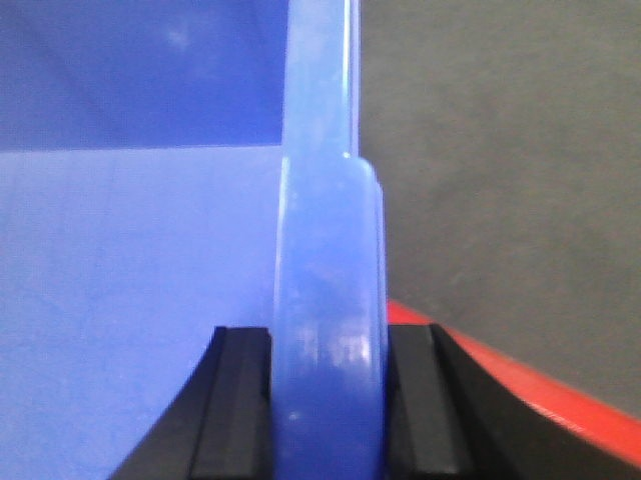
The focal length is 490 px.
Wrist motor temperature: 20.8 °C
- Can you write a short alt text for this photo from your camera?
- A close-up of a long, smooth blue object in front of black gripper fingers, with a blue surface on the left and a red strip at the lower right.
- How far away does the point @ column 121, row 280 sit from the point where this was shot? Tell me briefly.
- 279 millimetres or so.
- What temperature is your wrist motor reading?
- My wrist motor is reading 20.8 °C.
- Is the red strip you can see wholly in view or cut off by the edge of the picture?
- It is cut off by the edge of the picture.
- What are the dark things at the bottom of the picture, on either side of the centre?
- They are the black fingers of your gripper.
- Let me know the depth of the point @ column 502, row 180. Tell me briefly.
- 556 millimetres.
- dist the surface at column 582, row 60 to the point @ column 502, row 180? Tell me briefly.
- Roughly 231 millimetres.
